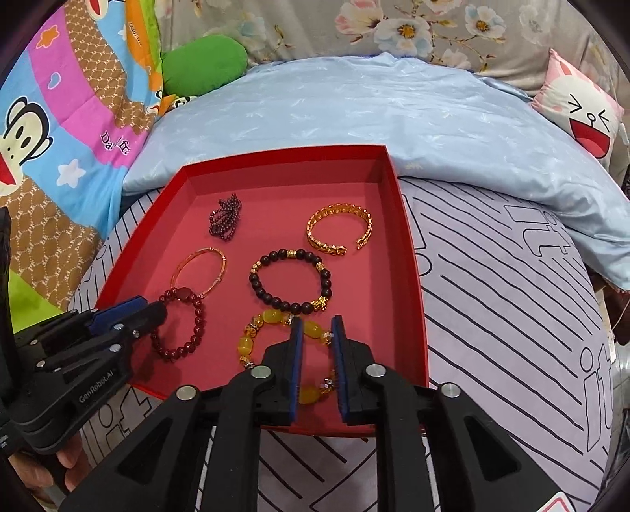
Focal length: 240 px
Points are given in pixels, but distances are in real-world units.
Prompt: How far does the point at (334, 89) sit from the point at (212, 407)? Round it.
Response: 55 cm.

Prompt: depth of the point at (234, 81)
Round it.
Response: 64 cm.

Prompt: How far from the point at (368, 88) is the point at (234, 81)? Round it.
Response: 54 cm.

Prompt: Estimate the distance from the camera to the point at (407, 349). Round it.
Response: 13 cm.

Prompt: Find out if the point at (368, 88) is farther than 20 cm from the camera
Return a boolean.
Response: True

Prompt: Does the point at (462, 365) sit beyond the 26 cm mark from the camera? Return a boolean.
Response: False

Prompt: What's the depth of the point at (348, 105) in this frame? Round it.
Response: 34 cm.

